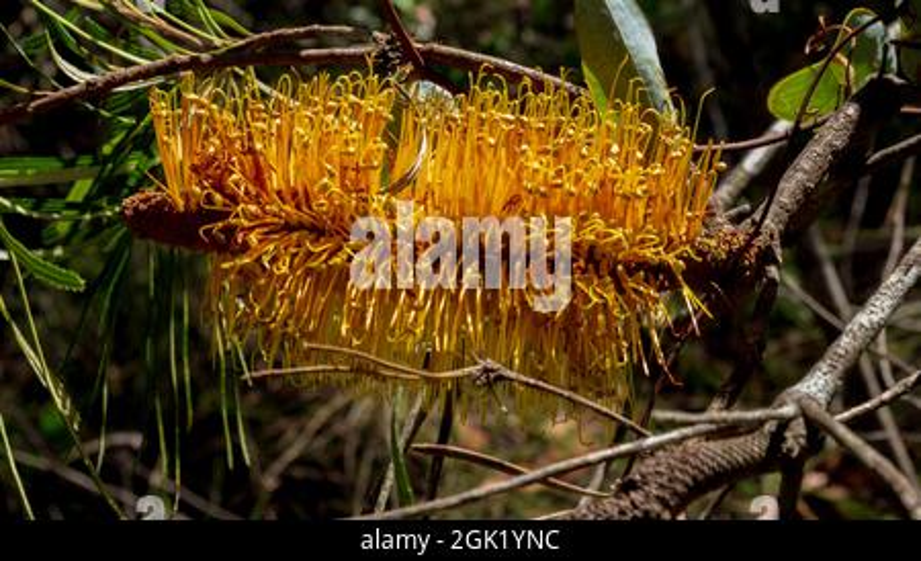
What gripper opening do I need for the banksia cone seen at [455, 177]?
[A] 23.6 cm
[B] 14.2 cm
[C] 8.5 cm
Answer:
[C]
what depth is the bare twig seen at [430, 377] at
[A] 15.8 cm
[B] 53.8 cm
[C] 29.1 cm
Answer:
[B]
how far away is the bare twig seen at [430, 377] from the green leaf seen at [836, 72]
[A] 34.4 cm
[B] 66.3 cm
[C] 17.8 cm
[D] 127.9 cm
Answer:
[C]
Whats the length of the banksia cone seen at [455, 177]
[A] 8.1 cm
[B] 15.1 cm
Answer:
[B]
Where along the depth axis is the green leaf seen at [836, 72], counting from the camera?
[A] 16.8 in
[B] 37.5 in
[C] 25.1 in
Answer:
[C]
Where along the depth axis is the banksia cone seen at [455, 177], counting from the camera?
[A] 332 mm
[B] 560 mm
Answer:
[B]
